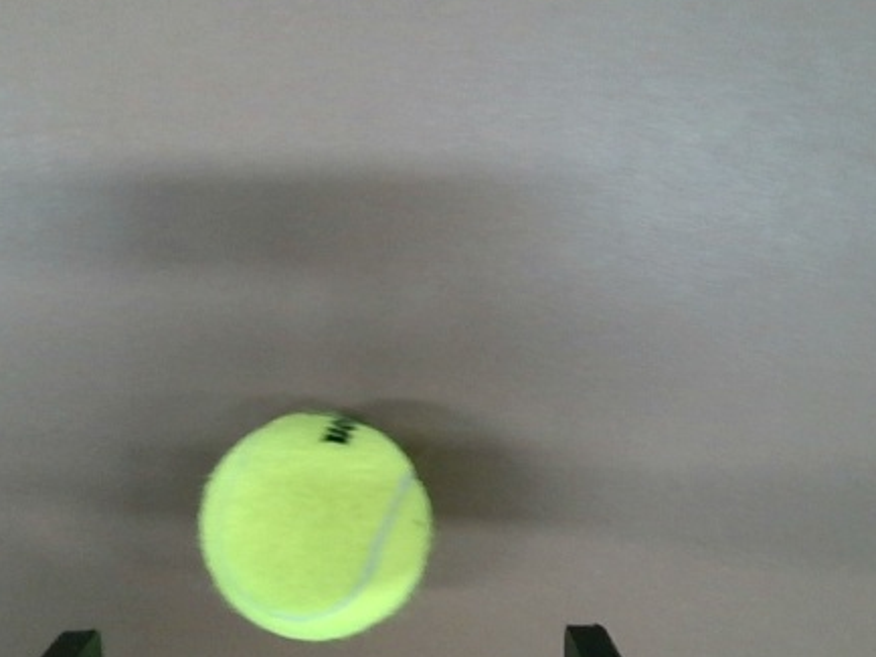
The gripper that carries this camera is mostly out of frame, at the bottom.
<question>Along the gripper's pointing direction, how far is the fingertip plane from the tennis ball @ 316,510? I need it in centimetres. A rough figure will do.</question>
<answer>6cm</answer>
